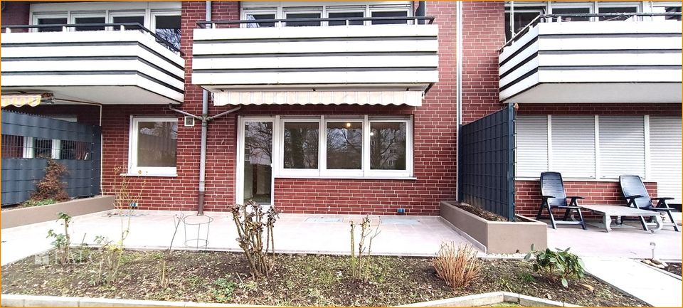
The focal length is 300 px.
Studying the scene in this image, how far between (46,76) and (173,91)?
2631 mm

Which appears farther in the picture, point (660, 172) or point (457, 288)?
point (660, 172)

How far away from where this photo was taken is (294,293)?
354cm

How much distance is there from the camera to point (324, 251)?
5.11m

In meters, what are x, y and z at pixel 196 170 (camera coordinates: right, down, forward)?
(-4.25, 0.48, 8.77)

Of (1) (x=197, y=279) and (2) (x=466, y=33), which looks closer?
(1) (x=197, y=279)

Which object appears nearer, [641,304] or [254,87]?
[641,304]

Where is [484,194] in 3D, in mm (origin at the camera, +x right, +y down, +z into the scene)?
(3087, 878, 6465)

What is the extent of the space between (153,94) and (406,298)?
25.4ft

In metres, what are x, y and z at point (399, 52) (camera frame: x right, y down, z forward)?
(1.37, -2.41, 7.07)

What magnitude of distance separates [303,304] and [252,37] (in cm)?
624

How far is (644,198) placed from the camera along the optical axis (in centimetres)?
756

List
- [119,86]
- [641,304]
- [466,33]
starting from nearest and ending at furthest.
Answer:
[641,304], [119,86], [466,33]

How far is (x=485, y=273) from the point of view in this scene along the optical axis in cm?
419

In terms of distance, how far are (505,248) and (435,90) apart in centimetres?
471

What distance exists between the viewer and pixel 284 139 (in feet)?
28.7

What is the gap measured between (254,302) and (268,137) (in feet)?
19.6

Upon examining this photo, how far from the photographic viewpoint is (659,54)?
20.4ft

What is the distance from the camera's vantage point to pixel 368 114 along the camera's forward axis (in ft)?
27.7

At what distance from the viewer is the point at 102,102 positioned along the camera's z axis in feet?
28.5

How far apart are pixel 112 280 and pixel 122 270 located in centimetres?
39

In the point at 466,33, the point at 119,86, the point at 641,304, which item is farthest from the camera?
the point at 466,33

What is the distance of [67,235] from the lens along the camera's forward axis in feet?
14.7
